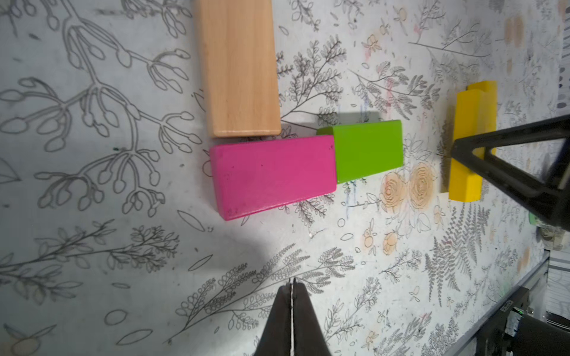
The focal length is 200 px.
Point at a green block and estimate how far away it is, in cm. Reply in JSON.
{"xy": [369, 149], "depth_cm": 11.9}
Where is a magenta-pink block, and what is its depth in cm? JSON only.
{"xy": [268, 174], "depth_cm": 8.7}
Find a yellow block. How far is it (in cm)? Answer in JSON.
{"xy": [476, 109], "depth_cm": 17.0}
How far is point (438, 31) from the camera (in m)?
0.171
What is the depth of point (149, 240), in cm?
8.0
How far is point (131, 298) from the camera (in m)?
0.078
